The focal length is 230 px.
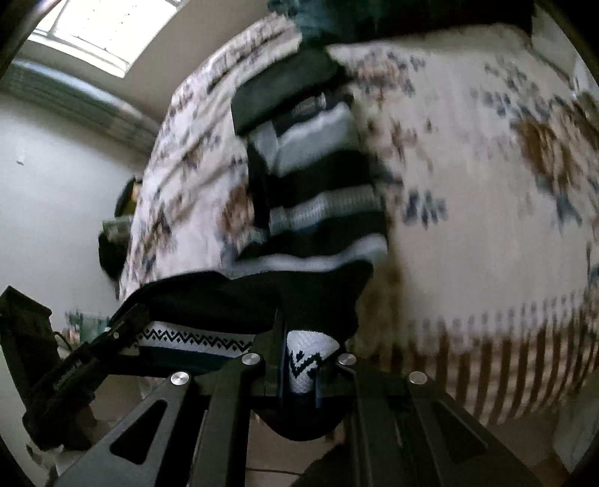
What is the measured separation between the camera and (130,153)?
1804 mm

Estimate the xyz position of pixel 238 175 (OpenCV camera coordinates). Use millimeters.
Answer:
(-130, -170, 482)

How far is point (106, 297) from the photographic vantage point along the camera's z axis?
1450 millimetres

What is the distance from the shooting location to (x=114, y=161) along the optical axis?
1.666 metres

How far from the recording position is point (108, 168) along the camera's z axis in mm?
1611

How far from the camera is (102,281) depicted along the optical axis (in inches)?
56.63

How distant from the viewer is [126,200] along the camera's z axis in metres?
1.493

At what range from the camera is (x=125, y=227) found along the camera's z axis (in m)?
1.409

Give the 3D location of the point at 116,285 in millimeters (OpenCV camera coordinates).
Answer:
(-1582, 295, 1542)

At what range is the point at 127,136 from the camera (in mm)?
1658

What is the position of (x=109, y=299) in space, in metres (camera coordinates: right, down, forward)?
(-1.625, 0.409, 1.472)

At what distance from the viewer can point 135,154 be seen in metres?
1.854
